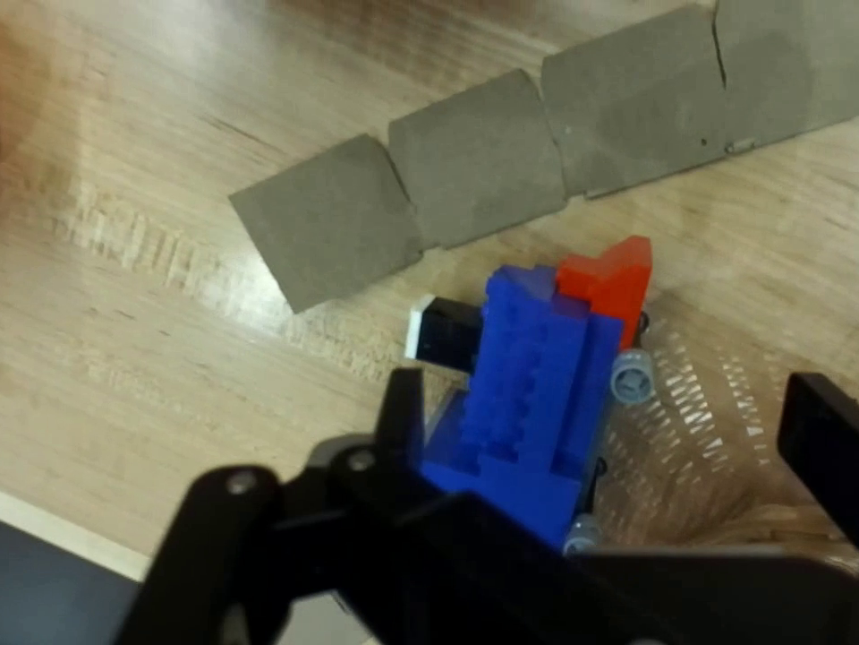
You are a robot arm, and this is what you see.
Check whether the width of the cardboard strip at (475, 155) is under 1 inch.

No

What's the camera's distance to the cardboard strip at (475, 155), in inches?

I'd estimate 8.2 inches.

